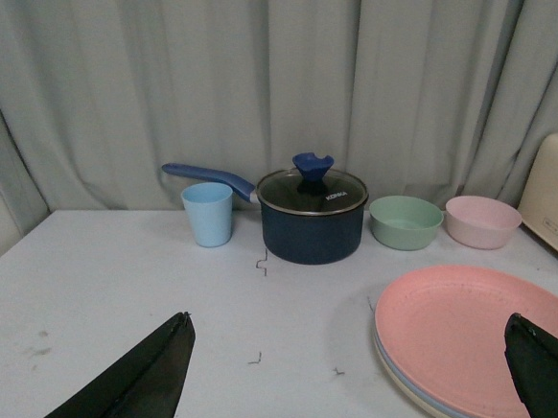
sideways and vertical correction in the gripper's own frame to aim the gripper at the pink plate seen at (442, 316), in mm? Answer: Shift 155 millimetres right and 245 millimetres down.
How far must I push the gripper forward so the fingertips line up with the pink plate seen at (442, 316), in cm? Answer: 27.1 centimetres or so.
